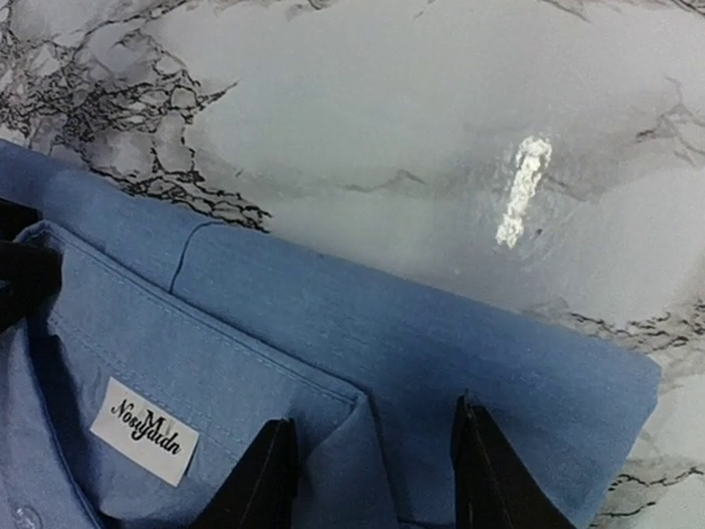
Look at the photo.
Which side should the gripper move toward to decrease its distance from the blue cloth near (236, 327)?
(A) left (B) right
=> A
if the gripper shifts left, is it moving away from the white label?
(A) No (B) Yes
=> A
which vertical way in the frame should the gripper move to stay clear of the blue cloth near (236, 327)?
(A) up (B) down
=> B
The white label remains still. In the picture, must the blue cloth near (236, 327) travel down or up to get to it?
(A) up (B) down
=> B
